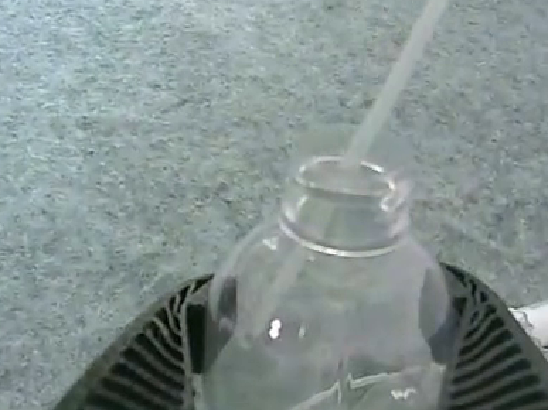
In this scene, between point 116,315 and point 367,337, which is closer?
point 367,337

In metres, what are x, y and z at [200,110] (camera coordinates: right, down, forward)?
(-0.037, -0.047, 0.323)

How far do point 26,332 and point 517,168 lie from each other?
231 millimetres

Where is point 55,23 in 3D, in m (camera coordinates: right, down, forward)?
(-0.117, -0.099, 0.360)

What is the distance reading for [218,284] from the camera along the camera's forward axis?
0.118 m

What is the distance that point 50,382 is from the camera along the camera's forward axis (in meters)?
0.245

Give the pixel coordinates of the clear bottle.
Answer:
[323,297]

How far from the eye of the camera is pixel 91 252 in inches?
10.85

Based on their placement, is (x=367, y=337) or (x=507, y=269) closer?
(x=367, y=337)

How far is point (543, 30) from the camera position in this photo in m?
0.388

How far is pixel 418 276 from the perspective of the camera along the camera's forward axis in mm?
118

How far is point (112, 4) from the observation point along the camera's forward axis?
37.1cm

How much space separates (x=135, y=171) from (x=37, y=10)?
0.431ft

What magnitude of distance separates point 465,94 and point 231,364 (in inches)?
10.65

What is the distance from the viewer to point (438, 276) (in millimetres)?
118

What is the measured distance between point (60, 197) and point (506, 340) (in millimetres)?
232

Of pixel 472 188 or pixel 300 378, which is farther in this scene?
pixel 472 188

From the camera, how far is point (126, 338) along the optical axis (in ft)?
0.339
